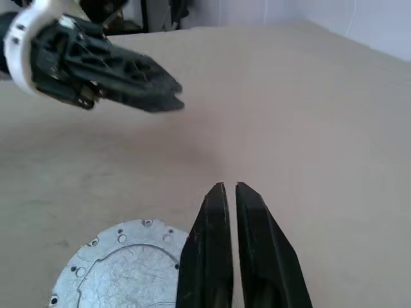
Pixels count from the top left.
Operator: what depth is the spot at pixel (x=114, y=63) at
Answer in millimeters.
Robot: 162 mm
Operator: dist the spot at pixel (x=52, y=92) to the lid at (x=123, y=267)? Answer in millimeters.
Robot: 128 mm
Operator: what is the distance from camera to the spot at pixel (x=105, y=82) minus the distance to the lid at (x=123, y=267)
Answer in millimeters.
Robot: 26 mm
